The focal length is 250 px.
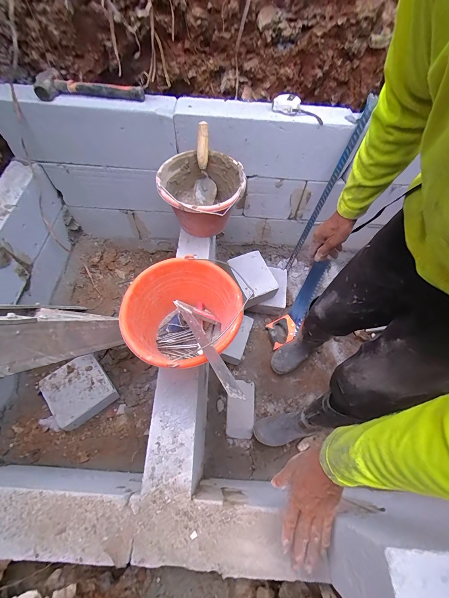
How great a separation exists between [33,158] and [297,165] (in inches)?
38.75

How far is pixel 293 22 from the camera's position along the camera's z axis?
727 millimetres

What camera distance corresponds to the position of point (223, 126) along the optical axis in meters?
0.82

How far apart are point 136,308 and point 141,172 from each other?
2.288 ft

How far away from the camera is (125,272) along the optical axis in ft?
4.19

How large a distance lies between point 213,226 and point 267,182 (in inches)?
15.37

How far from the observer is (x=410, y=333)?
474 mm

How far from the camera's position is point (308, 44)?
0.76 m

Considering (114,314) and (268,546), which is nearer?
(268,546)

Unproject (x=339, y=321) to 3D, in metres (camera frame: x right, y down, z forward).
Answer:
(0.300, 0.059, 0.661)

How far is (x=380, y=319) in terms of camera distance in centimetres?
58.5

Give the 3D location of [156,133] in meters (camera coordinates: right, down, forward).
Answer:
(-0.232, -0.564, 0.866)

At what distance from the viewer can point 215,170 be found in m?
0.81

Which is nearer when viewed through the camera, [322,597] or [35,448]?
[322,597]

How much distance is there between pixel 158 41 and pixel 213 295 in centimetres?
80.1

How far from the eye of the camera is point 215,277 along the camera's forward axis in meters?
0.56

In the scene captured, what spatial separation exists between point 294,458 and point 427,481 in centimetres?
22.2

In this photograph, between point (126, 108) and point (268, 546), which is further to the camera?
point (126, 108)

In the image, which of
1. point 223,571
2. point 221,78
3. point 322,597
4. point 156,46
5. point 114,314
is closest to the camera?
point 223,571

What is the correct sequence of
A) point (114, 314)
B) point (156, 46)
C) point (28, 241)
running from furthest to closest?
point (114, 314), point (28, 241), point (156, 46)

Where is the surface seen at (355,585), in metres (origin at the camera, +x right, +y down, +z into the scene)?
(0.189, 0.412, 0.366)

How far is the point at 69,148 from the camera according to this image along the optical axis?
0.91m

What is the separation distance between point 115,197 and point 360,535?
49.87 inches
